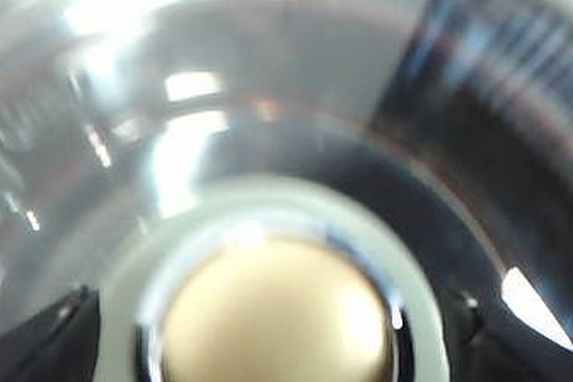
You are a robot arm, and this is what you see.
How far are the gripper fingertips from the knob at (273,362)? ~0.013 m
